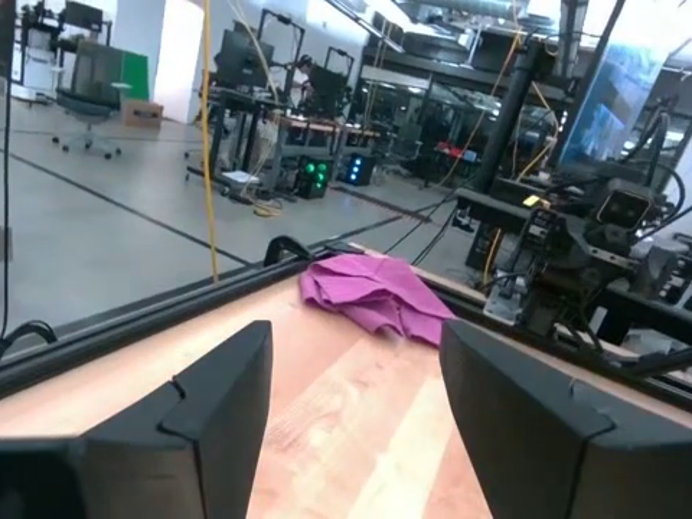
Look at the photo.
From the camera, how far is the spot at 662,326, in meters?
~0.929 meters
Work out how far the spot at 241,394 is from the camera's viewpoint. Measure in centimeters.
~7.6 centimeters
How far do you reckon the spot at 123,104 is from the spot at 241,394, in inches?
~212.3 inches
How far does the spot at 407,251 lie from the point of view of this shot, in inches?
~145.4 inches
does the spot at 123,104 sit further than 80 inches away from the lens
yes
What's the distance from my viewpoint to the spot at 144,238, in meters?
~2.821 meters
